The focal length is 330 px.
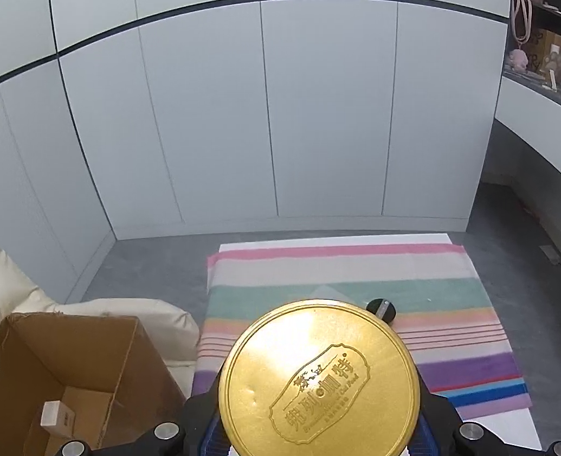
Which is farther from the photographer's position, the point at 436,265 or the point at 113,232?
the point at 113,232

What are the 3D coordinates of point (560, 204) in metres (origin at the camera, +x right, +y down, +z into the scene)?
(1.463, -0.199, 1.314)

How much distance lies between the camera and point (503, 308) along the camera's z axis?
105.4cm

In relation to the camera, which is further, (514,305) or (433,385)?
(514,305)

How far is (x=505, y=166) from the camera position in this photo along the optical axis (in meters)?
1.784

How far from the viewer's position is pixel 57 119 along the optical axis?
3.764ft

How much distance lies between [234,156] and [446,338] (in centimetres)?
108.4

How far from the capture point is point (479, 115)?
3.663 ft

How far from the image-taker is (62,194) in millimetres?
1219

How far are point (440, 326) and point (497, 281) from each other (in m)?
0.898

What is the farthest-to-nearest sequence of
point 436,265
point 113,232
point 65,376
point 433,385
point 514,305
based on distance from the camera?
1. point 113,232
2. point 514,305
3. point 436,265
4. point 65,376
5. point 433,385

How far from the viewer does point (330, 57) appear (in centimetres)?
107.8

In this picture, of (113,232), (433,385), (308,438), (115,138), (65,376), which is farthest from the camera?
(113,232)

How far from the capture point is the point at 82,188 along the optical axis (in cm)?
136.6

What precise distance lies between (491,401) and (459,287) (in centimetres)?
25.6

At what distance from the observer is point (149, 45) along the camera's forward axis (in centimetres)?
107.6

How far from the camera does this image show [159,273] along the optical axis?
1.401 metres

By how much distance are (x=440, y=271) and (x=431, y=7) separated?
95.1 cm

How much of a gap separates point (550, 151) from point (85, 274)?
1882 millimetres

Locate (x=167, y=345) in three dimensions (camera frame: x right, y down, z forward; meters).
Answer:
(-0.206, 0.200, 0.542)

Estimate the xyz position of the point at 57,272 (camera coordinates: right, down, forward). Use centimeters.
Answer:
(-94.5, 14.0, 117.0)

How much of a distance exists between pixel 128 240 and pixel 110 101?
73.7 cm

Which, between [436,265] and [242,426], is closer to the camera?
[242,426]
